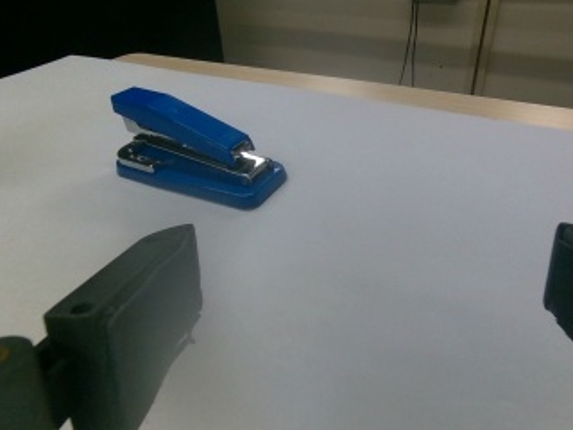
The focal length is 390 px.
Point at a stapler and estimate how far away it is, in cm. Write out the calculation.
Pixel: (188, 156)
Edges: (184, 192), (205, 114)
Size in pixels = √((205 - 184)² + (192 - 114)²) = 81 px
Physical size ≈ 5.6 cm
Depth = focal length × physical size / size in pixels = 390 × 5.6 / 81 = 27.0 cm
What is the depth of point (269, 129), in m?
0.351
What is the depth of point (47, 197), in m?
0.282
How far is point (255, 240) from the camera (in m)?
0.236
